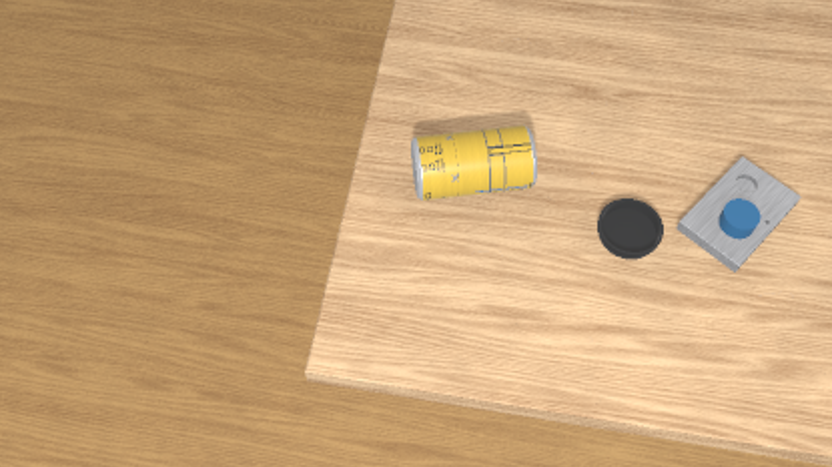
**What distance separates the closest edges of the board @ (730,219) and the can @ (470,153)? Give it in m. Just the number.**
0.150

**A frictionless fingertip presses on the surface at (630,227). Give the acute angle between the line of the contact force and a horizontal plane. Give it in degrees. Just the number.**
90

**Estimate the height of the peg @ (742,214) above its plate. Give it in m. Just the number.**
0.019

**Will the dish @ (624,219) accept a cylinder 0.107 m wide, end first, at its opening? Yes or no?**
No

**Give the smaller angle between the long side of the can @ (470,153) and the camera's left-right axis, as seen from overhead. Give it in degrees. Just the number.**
7

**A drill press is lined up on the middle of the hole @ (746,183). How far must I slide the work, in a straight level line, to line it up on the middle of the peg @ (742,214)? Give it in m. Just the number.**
0.051

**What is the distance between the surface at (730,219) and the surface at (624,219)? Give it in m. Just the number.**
0.103

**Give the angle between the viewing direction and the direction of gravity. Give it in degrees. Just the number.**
29

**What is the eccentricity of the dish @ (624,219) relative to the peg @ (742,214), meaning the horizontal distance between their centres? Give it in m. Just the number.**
0.107

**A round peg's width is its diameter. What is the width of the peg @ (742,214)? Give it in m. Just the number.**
0.036

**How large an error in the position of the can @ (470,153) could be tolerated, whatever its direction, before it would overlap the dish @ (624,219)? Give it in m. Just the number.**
0.072

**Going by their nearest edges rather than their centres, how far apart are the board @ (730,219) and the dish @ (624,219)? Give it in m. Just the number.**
0.018

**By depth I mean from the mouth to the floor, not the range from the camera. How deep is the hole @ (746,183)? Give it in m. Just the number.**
0.007

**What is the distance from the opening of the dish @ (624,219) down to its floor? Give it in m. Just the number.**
0.012

